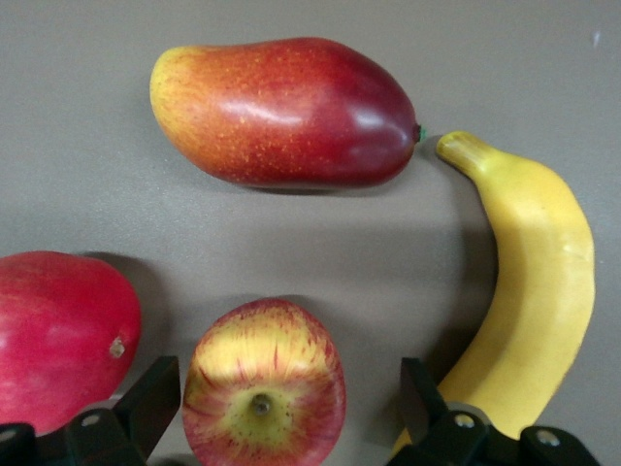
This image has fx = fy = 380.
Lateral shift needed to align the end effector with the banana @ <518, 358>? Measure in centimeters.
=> That's 10.5 cm right.
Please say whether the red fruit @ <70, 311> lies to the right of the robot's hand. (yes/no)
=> No
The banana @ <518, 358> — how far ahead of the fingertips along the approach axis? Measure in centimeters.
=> 0.9 cm more.
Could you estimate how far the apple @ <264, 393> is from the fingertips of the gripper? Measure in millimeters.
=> I'd put it at 21 mm.
